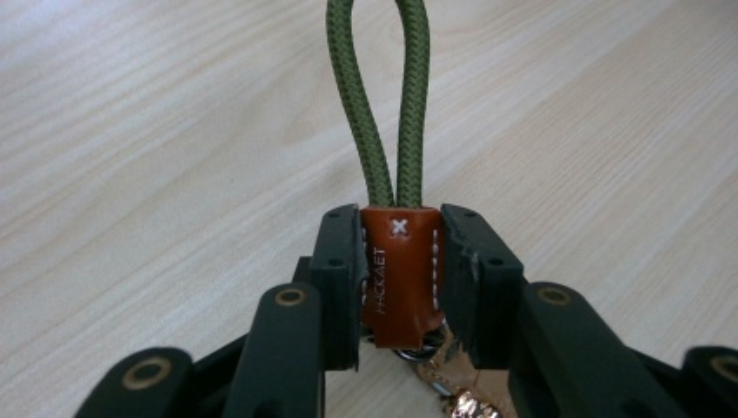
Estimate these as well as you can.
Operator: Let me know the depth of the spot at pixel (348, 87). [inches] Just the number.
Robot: 3.5
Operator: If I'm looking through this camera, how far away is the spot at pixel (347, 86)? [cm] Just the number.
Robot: 8.9
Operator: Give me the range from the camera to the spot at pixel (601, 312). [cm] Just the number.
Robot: 14.9
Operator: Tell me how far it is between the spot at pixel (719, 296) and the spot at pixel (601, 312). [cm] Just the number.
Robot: 5.5
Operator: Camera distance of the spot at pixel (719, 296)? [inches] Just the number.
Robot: 6.1
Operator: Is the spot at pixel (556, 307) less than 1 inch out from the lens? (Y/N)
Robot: N
